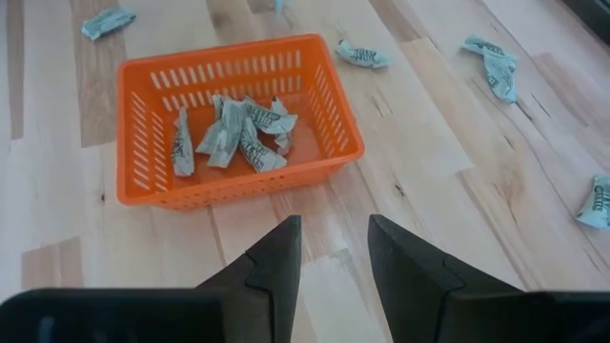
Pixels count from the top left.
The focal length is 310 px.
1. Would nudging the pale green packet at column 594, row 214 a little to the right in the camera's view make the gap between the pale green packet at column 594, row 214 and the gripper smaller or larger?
larger
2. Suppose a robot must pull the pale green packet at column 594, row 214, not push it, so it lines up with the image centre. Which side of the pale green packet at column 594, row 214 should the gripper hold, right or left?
left
